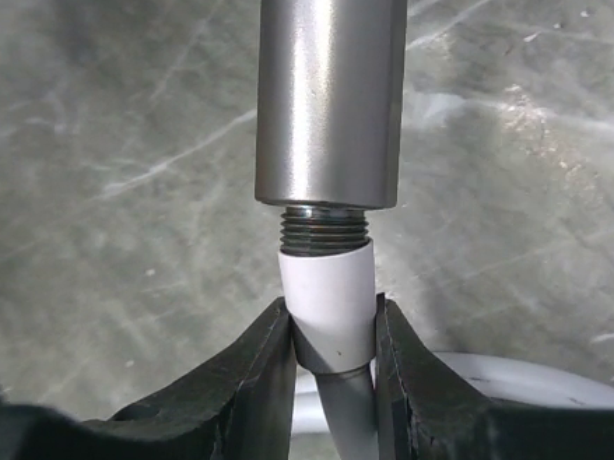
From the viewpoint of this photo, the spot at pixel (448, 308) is 20.0 cm away.
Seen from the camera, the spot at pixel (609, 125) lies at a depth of 17.9 cm.
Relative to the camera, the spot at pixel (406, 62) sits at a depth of 21.2 cm.
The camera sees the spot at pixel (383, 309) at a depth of 13.1 cm.
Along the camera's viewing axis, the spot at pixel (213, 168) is 24.9 cm out.
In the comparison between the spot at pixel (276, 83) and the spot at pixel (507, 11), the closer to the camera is the spot at pixel (276, 83).
